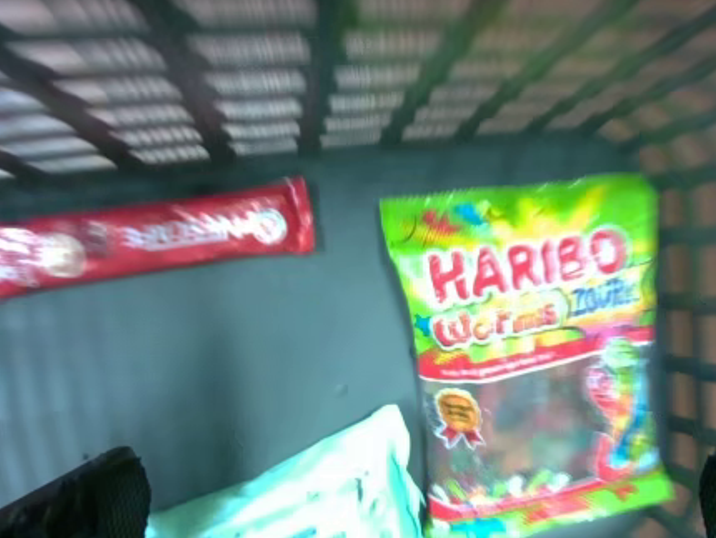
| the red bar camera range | 22 centimeters |
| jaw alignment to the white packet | left by 5 centimeters, down by 13 centimeters |
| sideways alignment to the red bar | left by 13 centimeters |
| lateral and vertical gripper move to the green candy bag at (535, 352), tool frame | right by 5 centimeters, down by 7 centimeters |
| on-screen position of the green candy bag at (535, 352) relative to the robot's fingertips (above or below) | above |
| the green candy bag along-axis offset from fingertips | 15 centimeters |
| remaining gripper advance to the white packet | 11 centimeters |
